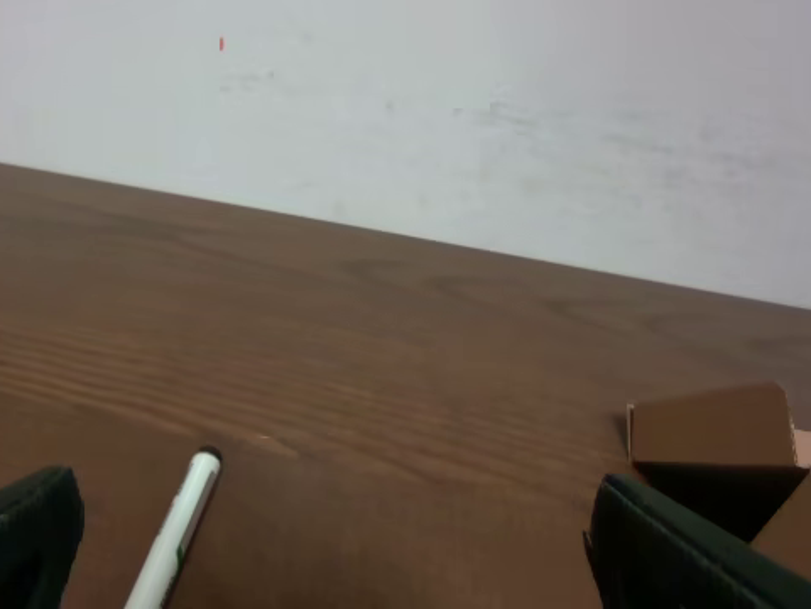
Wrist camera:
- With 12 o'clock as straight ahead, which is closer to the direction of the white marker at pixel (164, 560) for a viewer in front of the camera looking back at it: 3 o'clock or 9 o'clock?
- 3 o'clock
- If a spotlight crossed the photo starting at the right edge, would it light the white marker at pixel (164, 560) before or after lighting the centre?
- after
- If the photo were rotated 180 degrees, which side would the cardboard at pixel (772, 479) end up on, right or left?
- left
